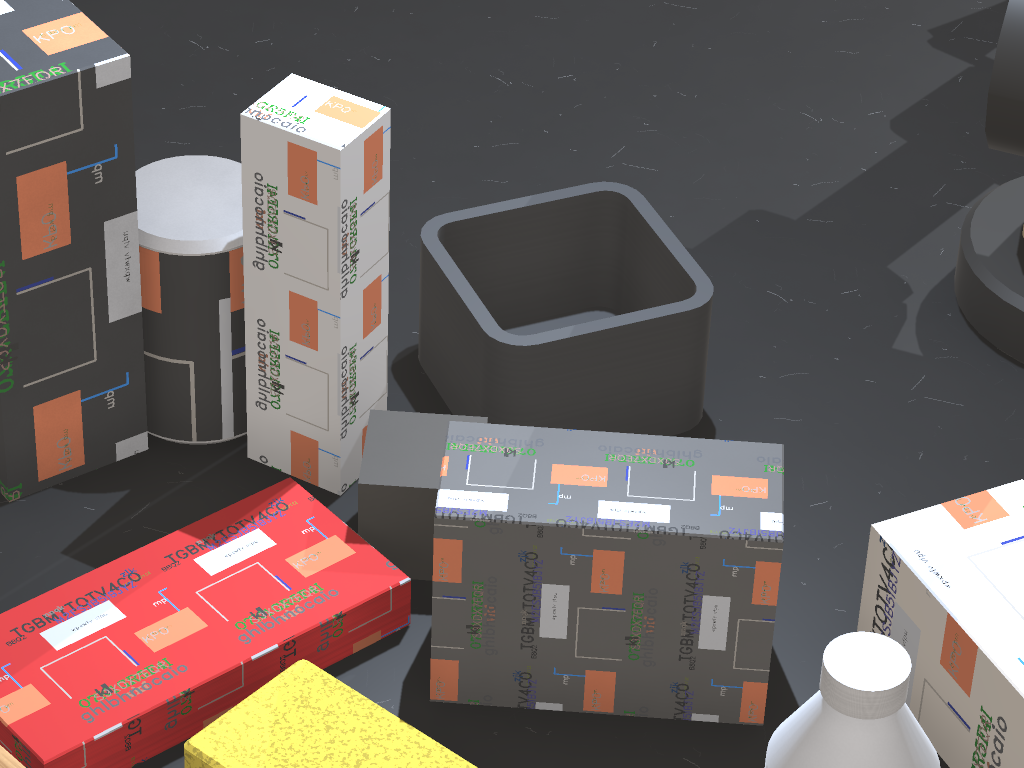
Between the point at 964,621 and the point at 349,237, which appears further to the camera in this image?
the point at 349,237

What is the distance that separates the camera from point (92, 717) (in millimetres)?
1229

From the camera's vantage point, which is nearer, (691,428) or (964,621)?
(964,621)

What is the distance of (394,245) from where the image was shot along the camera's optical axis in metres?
1.536

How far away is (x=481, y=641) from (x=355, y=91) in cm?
46.8

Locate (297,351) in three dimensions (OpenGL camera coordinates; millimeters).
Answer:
(-91, 14, -1348)

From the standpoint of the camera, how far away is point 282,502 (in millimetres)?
1337

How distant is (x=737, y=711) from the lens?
1272mm

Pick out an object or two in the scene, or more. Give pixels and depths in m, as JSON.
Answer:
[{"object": "box", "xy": [606, 572], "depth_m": 1.232}]

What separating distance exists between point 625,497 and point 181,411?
0.248 metres

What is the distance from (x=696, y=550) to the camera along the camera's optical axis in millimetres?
1222

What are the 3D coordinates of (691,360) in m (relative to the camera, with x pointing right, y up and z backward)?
(0.079, 0.010, -1.403)

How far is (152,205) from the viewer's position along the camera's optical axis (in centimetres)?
136.2

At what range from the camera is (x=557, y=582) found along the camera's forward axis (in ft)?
4.059

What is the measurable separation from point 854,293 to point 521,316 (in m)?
0.164

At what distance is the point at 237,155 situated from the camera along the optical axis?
5.230 feet

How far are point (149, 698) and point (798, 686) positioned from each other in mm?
265

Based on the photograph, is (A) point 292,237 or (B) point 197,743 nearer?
(B) point 197,743
